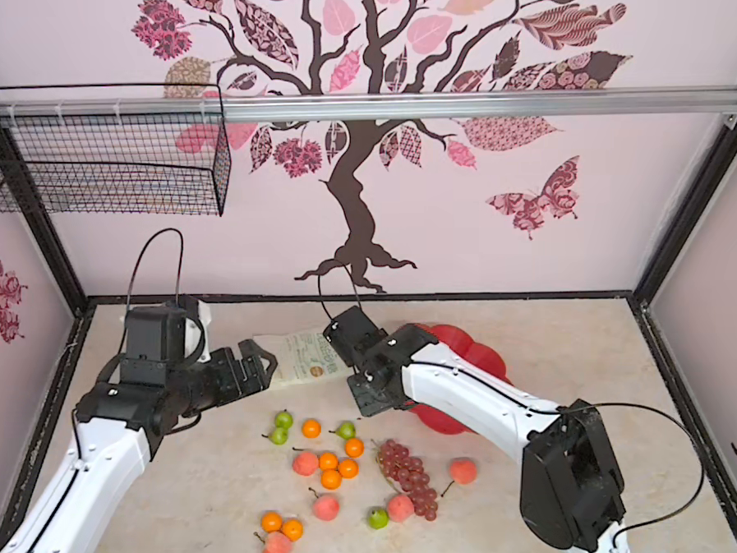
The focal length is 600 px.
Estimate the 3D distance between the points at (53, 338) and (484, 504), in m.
0.86
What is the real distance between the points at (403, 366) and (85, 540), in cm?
37.2
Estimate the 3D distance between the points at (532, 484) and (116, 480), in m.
0.39
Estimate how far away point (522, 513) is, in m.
0.62
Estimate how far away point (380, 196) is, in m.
1.11
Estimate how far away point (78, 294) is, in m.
1.22
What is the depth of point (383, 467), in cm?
96.2
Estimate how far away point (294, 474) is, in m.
0.97
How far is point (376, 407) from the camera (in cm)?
88.1
